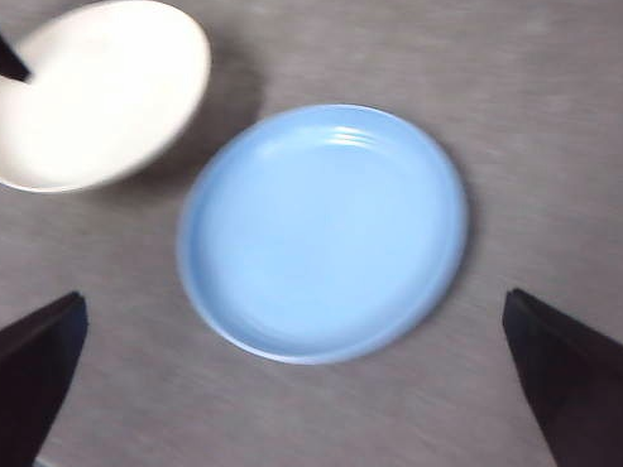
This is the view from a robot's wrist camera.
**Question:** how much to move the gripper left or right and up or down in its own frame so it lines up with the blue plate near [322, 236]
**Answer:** 2.0 cm right, 12.3 cm down.

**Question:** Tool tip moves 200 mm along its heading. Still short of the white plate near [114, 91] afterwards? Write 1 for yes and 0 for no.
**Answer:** 1

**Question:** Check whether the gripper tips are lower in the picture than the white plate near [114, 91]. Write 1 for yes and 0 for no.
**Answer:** 1.

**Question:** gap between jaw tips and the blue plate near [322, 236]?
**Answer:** 29.6 cm.

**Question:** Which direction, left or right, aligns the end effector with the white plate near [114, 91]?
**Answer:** Left.

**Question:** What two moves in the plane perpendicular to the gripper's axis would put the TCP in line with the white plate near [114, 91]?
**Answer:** 16.1 cm left, 4.5 cm down.

